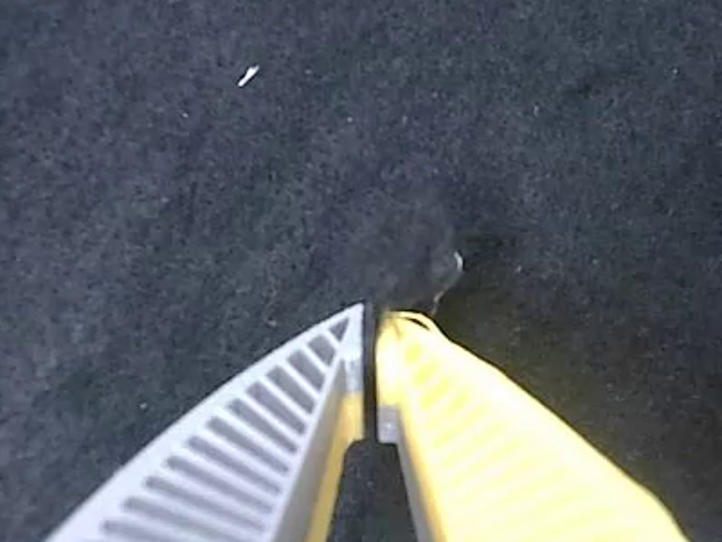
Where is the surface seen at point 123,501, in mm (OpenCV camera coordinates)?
(-25, 24, 91)

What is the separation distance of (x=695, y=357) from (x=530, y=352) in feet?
0.10

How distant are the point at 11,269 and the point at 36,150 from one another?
0.066 ft

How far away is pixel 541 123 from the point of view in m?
0.14

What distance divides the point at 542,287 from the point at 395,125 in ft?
0.12

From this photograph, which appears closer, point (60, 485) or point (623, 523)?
point (623, 523)

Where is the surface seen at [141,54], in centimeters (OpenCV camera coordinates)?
(-3.7, -3.7, 13.9)

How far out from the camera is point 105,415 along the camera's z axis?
142mm

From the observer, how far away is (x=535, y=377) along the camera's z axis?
14.2cm

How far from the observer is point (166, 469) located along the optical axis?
95 millimetres

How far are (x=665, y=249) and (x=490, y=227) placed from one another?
0.103 ft

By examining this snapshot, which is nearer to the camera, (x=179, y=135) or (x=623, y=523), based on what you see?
(x=623, y=523)

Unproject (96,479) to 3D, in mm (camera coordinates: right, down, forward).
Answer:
(-44, 34, 142)

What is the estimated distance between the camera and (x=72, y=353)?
141mm

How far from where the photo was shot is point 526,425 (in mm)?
103

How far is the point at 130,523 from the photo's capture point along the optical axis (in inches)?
3.47

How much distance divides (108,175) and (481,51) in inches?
2.64

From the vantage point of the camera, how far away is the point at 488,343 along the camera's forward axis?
14.2cm

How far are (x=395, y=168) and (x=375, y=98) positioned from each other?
1.3 centimetres

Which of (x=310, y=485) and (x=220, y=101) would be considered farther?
(x=220, y=101)

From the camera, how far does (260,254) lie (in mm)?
141
